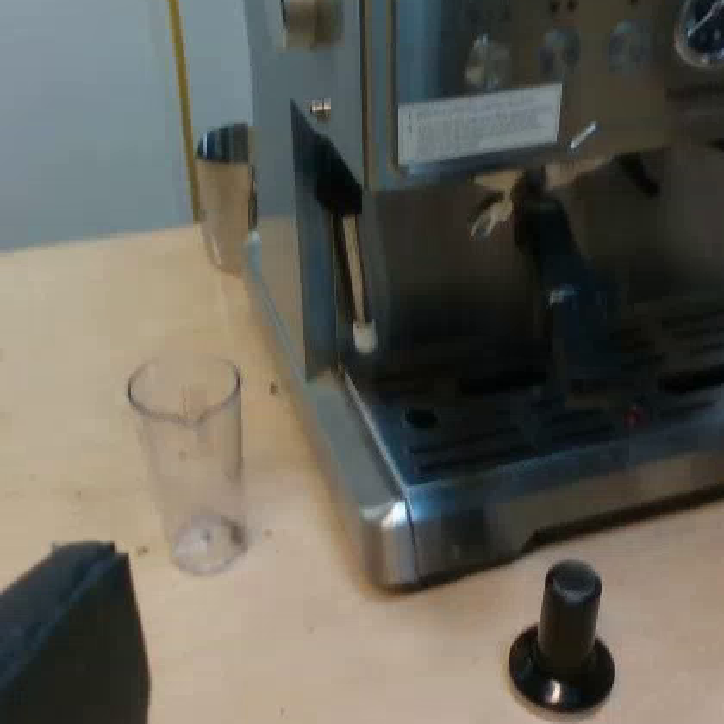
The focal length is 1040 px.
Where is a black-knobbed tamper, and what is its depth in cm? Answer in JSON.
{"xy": [564, 636], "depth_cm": 46.2}
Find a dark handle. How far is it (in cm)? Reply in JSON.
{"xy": [569, 304], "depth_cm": 40.4}
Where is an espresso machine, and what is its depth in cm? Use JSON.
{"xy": [586, 192], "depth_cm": 58.3}
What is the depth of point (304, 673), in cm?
49.5
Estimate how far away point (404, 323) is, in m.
0.586
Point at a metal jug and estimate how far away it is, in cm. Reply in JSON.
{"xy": [224, 192], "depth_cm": 74.2}
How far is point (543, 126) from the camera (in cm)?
42.3
